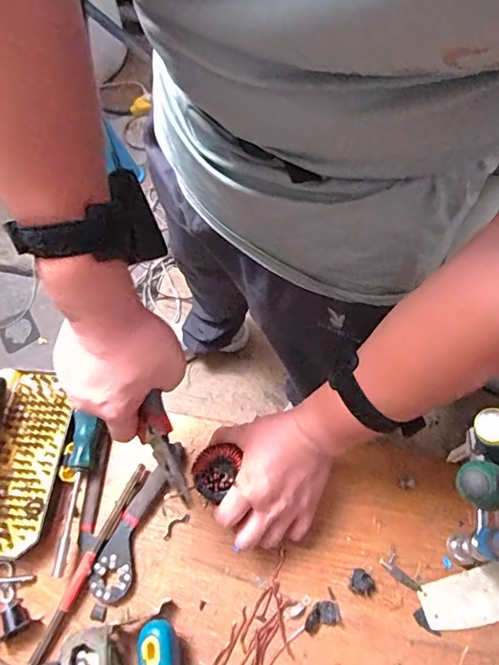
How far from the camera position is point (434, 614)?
0.431 m

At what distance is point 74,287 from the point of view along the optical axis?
0.320 metres

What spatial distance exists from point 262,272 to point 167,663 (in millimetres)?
354

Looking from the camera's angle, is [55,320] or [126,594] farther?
[55,320]

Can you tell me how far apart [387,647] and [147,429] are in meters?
0.293

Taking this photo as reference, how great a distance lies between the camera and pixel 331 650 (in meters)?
0.429

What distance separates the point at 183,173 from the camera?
17.77 inches

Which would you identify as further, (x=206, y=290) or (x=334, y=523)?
(x=206, y=290)

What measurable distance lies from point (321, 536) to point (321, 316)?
8.60 inches

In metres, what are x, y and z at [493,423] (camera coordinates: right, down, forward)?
(0.165, 0.062, 0.315)

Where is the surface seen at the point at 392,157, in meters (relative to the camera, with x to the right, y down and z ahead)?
(0.093, -0.114, 0.306)

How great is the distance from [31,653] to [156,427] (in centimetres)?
24.9

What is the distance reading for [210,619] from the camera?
1.468ft

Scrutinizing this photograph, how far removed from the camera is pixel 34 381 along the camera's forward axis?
1.748ft

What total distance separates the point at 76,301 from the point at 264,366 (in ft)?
3.206

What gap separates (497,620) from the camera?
0.427 m

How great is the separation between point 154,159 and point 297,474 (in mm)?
424

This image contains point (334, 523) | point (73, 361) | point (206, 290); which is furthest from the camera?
point (206, 290)

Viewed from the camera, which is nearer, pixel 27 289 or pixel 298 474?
pixel 298 474

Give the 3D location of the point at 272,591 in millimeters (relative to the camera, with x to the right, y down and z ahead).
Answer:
(22, 245, 451)

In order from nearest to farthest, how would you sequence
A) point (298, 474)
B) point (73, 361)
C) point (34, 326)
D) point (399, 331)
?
1. point (399, 331)
2. point (73, 361)
3. point (298, 474)
4. point (34, 326)

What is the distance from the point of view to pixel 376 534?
1.519 feet

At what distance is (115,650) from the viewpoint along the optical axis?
1.450ft
